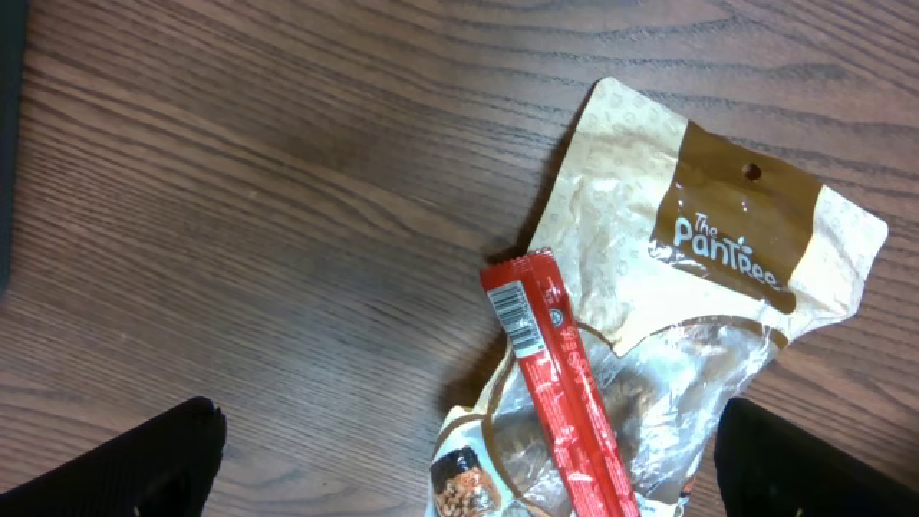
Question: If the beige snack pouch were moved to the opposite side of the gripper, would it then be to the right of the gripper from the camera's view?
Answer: no

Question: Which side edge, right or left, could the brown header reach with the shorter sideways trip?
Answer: right

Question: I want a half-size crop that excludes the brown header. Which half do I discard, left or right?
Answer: right

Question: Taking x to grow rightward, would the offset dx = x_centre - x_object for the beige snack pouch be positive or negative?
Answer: negative

